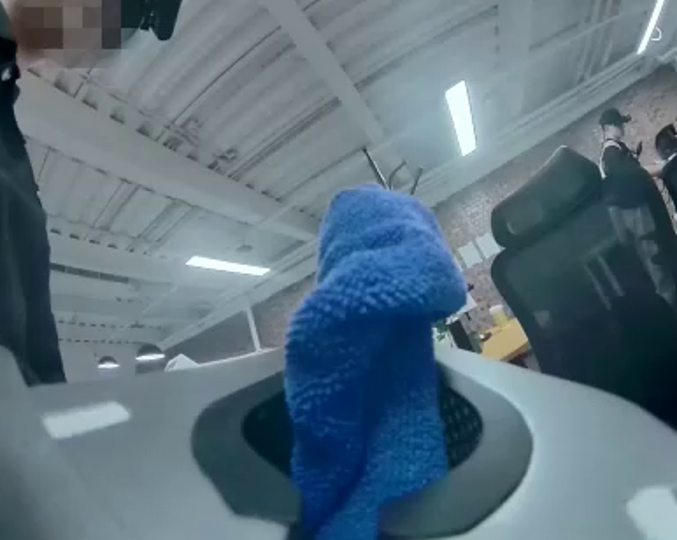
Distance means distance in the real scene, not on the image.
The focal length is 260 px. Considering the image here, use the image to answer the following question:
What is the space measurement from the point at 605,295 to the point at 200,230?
3621 millimetres

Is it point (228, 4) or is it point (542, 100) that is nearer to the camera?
point (228, 4)

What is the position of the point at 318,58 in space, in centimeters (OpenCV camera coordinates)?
(-17.0, -138.5, 141.2)

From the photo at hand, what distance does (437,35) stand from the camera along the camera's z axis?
1.554 m

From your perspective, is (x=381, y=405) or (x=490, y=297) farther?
(x=490, y=297)

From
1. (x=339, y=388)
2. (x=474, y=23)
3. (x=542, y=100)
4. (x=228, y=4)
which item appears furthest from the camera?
(x=542, y=100)

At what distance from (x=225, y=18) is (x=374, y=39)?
1.101 meters

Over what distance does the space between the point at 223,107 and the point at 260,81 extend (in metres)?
0.368

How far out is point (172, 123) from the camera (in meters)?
1.731

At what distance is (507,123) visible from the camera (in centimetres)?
260.2

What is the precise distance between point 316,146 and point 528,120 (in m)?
2.638

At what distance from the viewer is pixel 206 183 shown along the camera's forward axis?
224.3 cm

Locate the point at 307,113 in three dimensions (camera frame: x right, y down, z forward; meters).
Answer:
(-0.298, -1.353, 2.051)

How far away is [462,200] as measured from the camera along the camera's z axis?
3269 mm

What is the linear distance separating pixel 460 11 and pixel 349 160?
184.3cm

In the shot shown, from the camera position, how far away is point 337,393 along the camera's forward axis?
0.236 ft

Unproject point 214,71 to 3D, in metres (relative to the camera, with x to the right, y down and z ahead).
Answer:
(-0.912, -1.325, 1.444)

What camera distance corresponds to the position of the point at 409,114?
237.4 centimetres

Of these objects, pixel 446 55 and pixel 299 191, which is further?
pixel 299 191

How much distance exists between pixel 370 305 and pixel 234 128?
241.7cm

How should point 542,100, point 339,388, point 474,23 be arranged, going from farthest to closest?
1. point 542,100
2. point 474,23
3. point 339,388

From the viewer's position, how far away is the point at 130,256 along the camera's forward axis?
3.112 meters

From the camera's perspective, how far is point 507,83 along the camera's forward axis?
2045 mm
